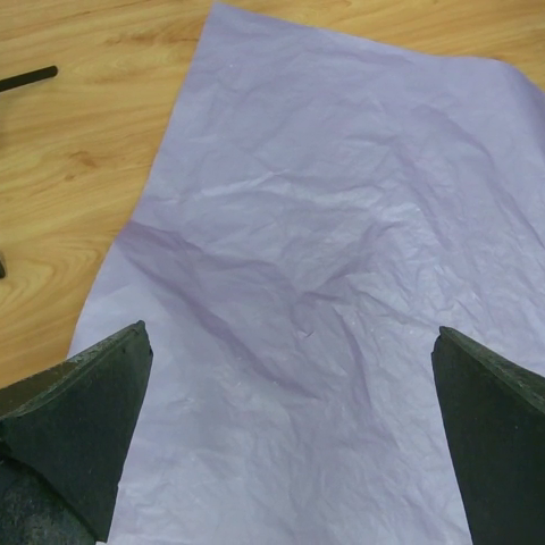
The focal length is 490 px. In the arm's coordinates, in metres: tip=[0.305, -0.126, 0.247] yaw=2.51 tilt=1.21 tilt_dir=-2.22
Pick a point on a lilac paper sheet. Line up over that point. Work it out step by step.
Lilac paper sheet: at (392, 198)
Spot straight below the gripper: (274, 391)
Offset right in the image ≈ 0.098 m
Offset up in the image ≈ 0.166 m
Image right, in the arm's axes = (cos(yaw), sin(yaw)) = (cos(2.51), sin(2.51)) = (-0.807, 0.590)
Image up, in the arm's axes = (-sin(yaw), cos(yaw)) = (-0.590, -0.807)
Move = offset right * image right + offset up * image up = 0.098 * (-0.807, 0.590) + 0.166 * (-0.590, -0.807) = (-0.177, -0.076) m
New position = tip + move = (0.305, -0.126) + (-0.177, -0.076) = (0.128, -0.202) m
Distance to move = sqrt((-0.177)^2 + (-0.076)^2) = 0.193 m
Lined up already (within 0.02 m)? 0.193 >= 0.02, so no
